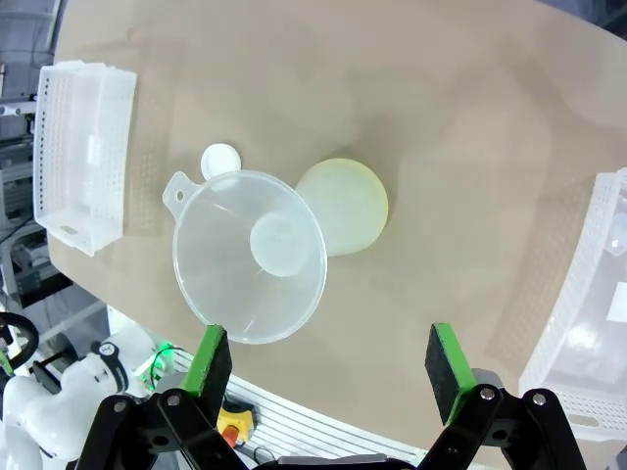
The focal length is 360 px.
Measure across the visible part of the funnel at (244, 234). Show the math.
True size ≈ 9.7 cm
Edges: (232, 172), (267, 343)
Apparent size = sqrt((267 - 232)^2 + (343 - 172)^2) = 175 px
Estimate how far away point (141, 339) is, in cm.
74.9
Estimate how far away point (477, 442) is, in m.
0.079
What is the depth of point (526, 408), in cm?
8.7
